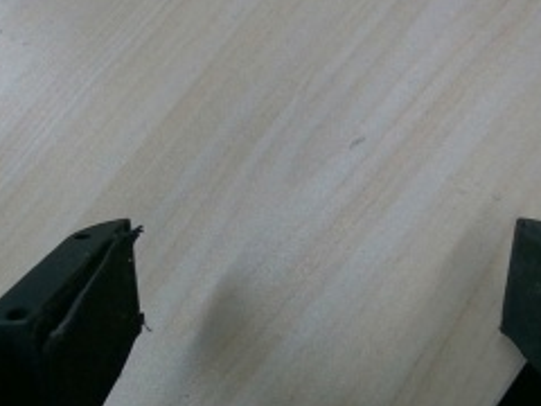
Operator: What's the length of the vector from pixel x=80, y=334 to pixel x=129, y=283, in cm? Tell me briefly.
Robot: roughly 2 centimeters
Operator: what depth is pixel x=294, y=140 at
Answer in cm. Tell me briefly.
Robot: I'd estimate 13 centimeters.
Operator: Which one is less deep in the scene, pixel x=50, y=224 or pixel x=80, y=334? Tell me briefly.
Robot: Pixel x=80, y=334 is closest.
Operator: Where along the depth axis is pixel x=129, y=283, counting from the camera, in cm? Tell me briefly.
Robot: Estimated at 9 centimeters.
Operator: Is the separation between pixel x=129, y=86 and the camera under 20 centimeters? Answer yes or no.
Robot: Yes.
